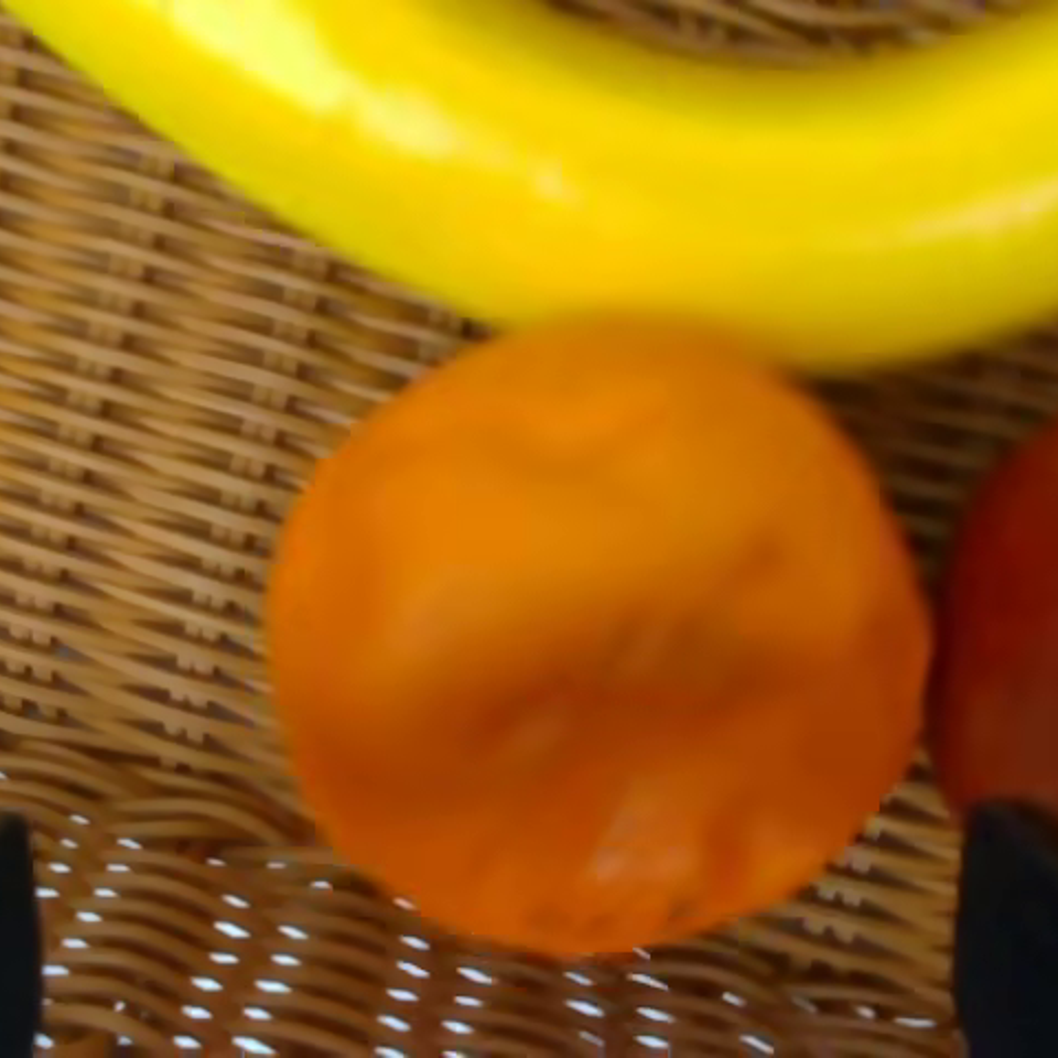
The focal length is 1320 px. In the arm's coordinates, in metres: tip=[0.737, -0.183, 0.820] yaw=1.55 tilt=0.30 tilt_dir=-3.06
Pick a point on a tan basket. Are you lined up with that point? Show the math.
Tan basket: at (51, 375)
Going straight down, the gripper lands at: (497, 681)
Error right in the image ≈ -0.071 m
Error up in the image ≈ 0.048 m
Image right, in the arm's axes = (cos(yaw), sin(yaw)) = (cos(1.55), sin(1.55)) = (0.021, 1.000)
Image up, in the arm's axes = (-sin(yaw), cos(yaw)) = (-1.000, 0.021)
Move = error right × image right + error up × image up = -0.071 × (0.021, 1.000) + 0.048 × (-1.000, 0.021) = (-0.049, -0.070) m
Goal = tip + move = (0.737, -0.183) + (-0.049, -0.070) = (0.688, -0.253) m
Length of the move = √((-0.049)² + (-0.070)²) = 0.085 m
Lined up (within 0.02 m)? 0.085 ≥ 0.02, so no
